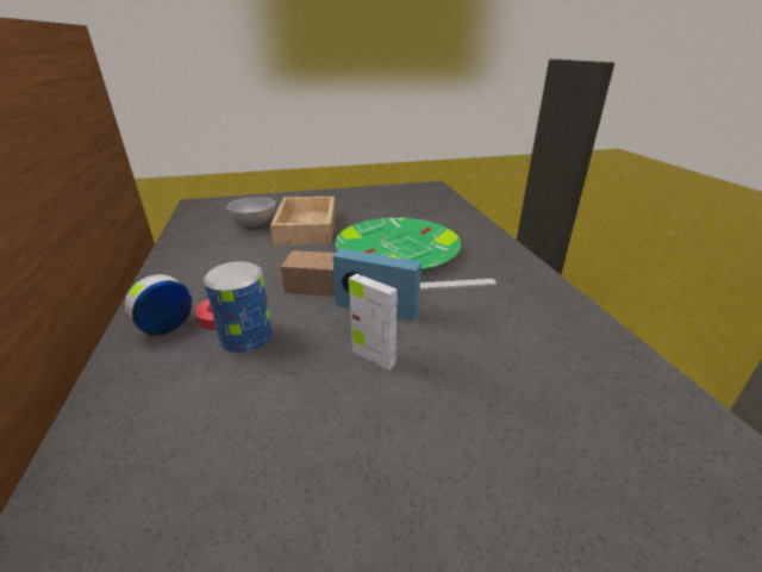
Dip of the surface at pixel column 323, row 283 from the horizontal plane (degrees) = 90
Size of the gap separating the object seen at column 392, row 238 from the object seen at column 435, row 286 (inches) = 1
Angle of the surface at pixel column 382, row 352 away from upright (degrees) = 0
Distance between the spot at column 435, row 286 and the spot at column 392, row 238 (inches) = 8
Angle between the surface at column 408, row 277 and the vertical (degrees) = 0
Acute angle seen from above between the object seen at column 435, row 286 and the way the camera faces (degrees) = 84
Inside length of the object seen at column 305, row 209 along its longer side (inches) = 6
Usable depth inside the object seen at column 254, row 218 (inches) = 2
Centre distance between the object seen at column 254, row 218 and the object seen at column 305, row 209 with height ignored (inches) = 5
